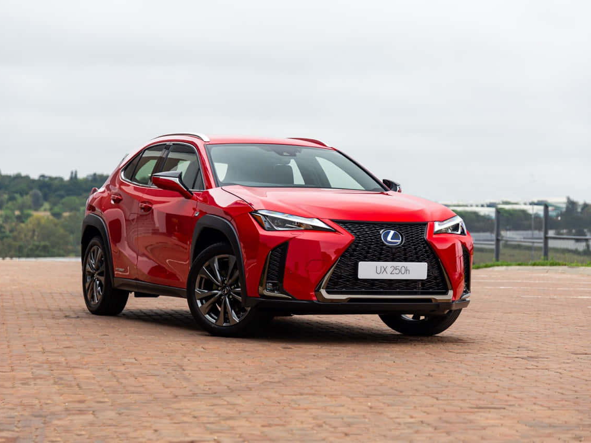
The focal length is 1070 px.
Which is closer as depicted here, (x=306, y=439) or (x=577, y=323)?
(x=306, y=439)

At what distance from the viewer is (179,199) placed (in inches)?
373

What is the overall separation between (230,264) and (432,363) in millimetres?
1987

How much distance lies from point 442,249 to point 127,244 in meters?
3.38

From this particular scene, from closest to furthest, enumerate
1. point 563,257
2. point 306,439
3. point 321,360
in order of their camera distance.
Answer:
point 306,439 → point 321,360 → point 563,257

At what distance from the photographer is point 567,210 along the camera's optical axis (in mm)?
28826

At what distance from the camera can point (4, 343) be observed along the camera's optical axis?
830cm

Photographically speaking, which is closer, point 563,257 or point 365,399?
point 365,399

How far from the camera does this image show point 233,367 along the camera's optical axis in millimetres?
7053

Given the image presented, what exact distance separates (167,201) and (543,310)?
17.3ft

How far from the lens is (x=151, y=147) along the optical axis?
10898mm

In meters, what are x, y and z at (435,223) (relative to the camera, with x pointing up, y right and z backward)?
(-0.01, 1.13, -8.63)

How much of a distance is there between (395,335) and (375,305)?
1310 millimetres

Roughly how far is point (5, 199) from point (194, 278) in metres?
42.1

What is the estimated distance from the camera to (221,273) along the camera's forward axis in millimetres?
8745

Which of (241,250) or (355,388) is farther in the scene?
(241,250)

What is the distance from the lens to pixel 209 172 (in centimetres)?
930

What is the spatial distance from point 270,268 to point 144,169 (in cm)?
295

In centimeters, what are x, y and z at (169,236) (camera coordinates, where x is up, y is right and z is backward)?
(-13, -112, -952)

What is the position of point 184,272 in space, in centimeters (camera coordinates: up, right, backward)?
(-44, -96, -925)

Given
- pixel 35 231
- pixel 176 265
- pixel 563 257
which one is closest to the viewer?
pixel 176 265

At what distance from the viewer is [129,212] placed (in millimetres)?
10414

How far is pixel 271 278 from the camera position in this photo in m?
8.24
